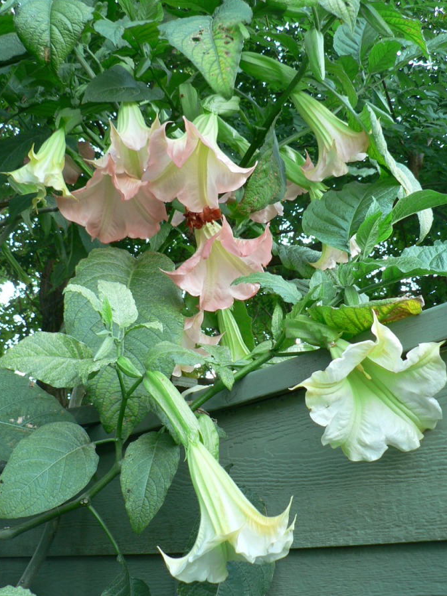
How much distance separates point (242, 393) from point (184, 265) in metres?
0.18

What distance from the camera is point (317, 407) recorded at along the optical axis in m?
0.50

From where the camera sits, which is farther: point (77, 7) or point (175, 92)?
point (175, 92)

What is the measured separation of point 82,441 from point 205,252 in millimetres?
261

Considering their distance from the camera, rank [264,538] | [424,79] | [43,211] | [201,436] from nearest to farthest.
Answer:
[264,538] → [201,436] → [43,211] → [424,79]

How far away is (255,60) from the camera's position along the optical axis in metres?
0.81

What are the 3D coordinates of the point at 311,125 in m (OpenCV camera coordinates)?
(0.12, -0.23, 0.79)

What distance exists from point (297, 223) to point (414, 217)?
0.39m

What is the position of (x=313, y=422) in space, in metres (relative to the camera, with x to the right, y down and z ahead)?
(0.09, 0.12, 0.59)

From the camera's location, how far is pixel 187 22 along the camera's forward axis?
68 cm

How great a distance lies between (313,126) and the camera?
787 millimetres

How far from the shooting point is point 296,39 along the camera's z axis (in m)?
1.65

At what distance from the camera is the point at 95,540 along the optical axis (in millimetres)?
764

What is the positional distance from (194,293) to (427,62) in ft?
4.13

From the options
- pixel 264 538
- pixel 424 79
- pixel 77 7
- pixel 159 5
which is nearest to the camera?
pixel 264 538

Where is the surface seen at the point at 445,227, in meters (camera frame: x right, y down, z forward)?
(0.69, -0.22, 1.89)

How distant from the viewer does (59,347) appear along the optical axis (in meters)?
0.61

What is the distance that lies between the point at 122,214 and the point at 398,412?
18.4 inches

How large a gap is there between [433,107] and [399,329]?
1.30 metres

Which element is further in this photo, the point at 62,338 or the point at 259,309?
the point at 259,309

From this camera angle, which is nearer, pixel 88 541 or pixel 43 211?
pixel 88 541

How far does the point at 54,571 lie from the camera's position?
82 cm

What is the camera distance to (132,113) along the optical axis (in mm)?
788
